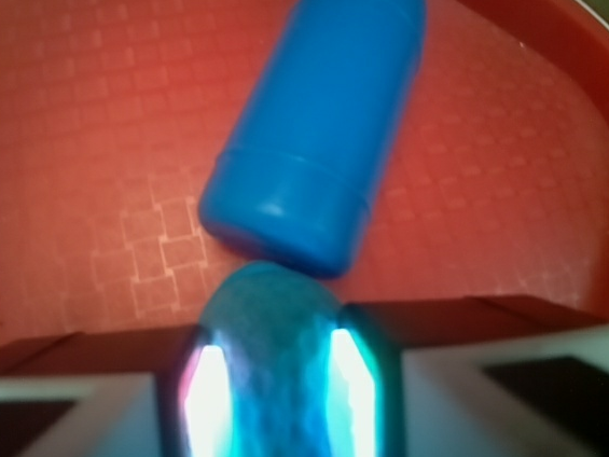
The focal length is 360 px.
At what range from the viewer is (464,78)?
0.111 meters

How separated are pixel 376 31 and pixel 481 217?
59 millimetres

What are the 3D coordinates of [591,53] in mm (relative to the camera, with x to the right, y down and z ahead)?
(96, -58, 113)

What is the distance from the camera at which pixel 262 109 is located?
68mm

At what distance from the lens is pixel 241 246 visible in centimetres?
7.3

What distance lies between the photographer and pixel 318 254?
6.4cm

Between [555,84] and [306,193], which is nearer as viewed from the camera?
[306,193]

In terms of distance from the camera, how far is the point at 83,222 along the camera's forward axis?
81 mm

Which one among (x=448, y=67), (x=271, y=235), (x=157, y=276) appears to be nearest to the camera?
(x=271, y=235)

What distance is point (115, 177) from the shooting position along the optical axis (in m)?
0.085

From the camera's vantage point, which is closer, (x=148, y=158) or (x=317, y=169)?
(x=317, y=169)

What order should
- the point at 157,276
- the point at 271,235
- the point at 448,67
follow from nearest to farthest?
the point at 271,235
the point at 157,276
the point at 448,67

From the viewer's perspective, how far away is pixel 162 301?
8.1 cm

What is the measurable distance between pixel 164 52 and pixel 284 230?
69 millimetres

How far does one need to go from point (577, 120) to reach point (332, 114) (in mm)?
100

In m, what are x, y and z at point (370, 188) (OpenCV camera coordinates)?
(0.013, -0.008, 0.071)

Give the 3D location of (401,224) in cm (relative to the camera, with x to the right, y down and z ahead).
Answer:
(2.6, -0.1, 9.6)

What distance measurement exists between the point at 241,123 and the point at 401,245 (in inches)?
2.05

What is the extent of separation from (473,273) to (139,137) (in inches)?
3.75

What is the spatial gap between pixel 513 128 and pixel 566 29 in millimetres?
41

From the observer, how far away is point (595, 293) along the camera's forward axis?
0.104 meters

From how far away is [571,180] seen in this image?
0.361 ft
